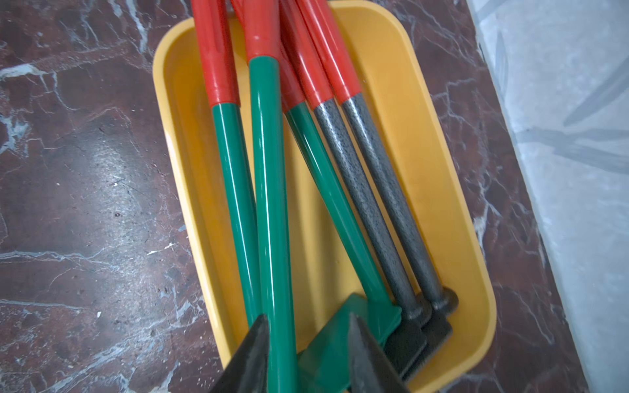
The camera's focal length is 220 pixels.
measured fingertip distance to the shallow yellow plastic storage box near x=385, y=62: 27 cm
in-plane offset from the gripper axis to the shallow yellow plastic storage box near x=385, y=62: 9 cm to the right, then 11 cm up
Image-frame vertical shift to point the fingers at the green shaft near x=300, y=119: up
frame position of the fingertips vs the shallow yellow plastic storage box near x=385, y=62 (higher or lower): lower
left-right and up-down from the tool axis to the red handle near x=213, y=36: 7 cm to the left, then 12 cm up
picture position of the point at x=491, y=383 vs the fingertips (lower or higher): lower
